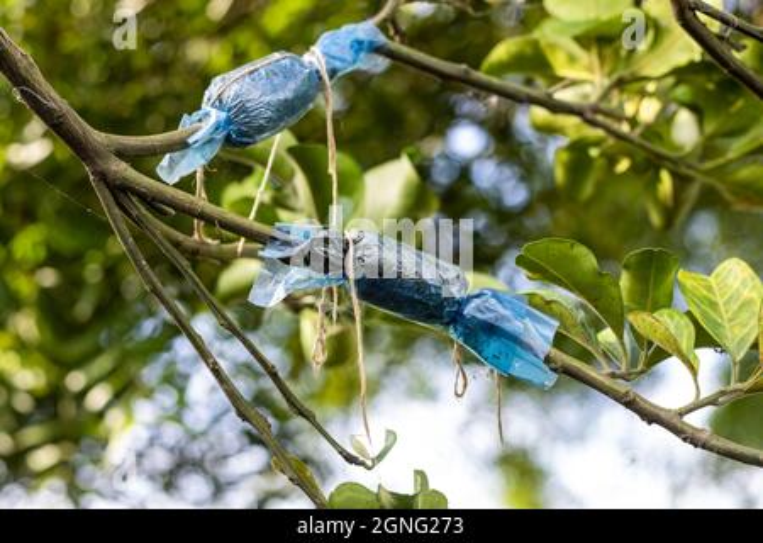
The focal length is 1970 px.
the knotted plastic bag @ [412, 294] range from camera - 126 cm
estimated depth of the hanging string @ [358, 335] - 120 cm
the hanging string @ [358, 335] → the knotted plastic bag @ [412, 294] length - 7 cm
